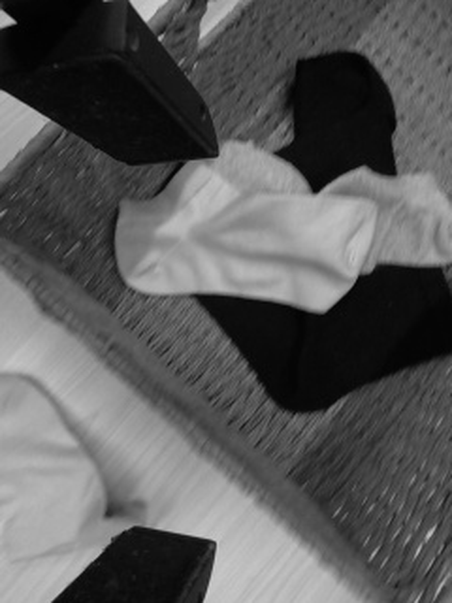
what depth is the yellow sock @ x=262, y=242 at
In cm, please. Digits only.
25.4
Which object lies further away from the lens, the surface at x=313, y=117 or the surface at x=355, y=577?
surface at x=313, y=117
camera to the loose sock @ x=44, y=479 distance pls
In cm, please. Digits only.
26.8
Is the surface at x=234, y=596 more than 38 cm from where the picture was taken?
Nope.
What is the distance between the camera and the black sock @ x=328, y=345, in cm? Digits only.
27.7
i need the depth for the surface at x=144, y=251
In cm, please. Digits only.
27.3
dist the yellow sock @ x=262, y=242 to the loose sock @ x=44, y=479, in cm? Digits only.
21.2
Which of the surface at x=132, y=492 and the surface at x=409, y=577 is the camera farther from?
surface at x=132, y=492
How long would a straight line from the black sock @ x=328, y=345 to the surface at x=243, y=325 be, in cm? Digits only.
5.9
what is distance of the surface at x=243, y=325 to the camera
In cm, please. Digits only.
28.0
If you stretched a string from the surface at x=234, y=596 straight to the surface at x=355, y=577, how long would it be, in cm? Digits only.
14.6
